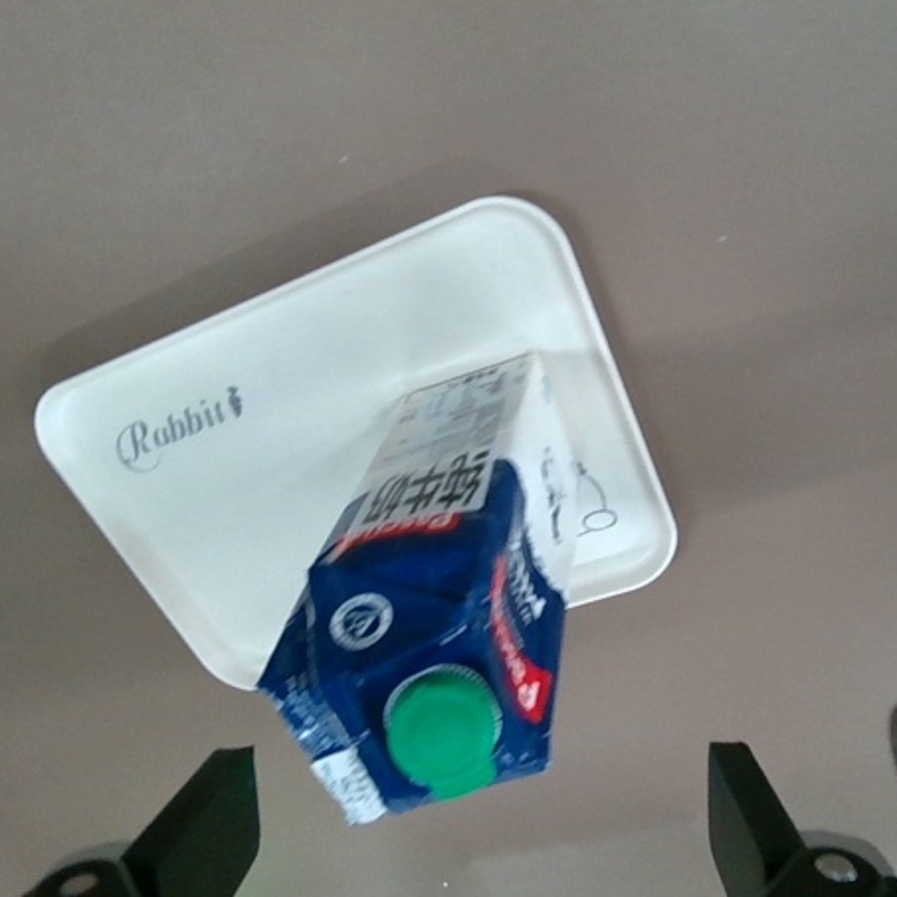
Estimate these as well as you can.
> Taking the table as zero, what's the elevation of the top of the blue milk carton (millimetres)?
208
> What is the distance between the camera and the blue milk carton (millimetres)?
216
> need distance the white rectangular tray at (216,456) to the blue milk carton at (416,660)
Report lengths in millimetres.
251
